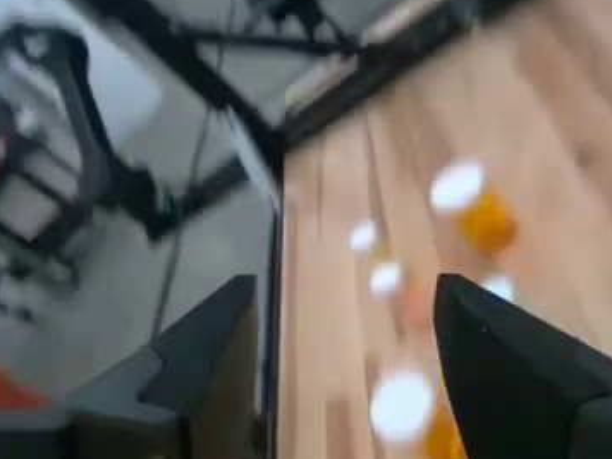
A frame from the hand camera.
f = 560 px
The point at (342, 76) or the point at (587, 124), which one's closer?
point at (587, 124)

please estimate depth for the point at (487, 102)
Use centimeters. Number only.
60.4

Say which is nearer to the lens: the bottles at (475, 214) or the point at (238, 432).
point at (238, 432)

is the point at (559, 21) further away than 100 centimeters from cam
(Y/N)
N.

